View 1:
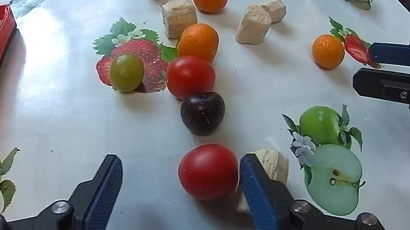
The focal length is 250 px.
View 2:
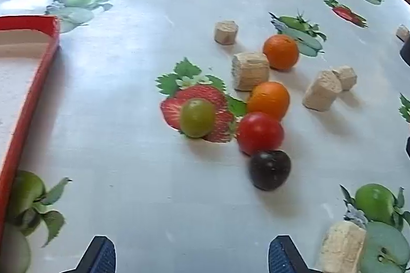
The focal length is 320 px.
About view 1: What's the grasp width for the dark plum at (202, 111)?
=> 1.1 inches.
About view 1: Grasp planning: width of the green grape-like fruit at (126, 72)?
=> 1.0 inches.
